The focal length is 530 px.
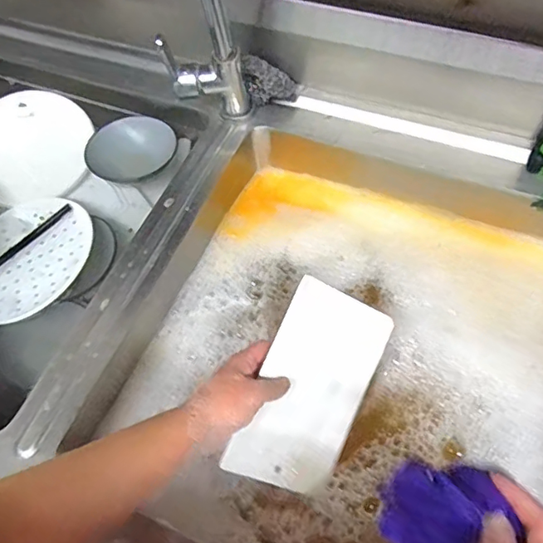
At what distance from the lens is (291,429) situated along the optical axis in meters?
0.58

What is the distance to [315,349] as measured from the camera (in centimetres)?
57.9

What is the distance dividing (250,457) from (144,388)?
0.17 meters

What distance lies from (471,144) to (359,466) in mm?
442

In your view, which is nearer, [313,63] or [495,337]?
[495,337]

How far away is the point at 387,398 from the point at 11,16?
2.943 feet

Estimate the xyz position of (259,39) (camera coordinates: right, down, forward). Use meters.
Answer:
(-0.017, -0.324, 0.738)

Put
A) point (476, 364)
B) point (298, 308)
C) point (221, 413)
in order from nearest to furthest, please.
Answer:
point (221, 413), point (298, 308), point (476, 364)

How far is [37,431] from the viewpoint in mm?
545

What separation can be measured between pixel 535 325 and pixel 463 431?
16.5 centimetres

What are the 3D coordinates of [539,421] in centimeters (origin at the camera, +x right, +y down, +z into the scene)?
(29.3, 16.4, 57.9)

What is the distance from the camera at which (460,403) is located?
2.001 feet

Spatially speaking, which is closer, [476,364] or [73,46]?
[476,364]

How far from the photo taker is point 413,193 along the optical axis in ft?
2.48

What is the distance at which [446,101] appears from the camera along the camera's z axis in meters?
0.71

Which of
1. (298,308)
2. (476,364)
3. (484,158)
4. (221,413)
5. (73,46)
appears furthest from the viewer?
(73,46)

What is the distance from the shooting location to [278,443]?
57.2 cm

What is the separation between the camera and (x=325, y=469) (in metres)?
0.59

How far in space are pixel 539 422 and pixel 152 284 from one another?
0.46 metres

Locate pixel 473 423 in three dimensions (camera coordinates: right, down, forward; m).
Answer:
(0.227, 0.171, 0.594)

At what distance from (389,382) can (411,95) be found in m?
0.39

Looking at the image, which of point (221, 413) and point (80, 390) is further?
point (80, 390)

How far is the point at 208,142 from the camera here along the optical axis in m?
0.74
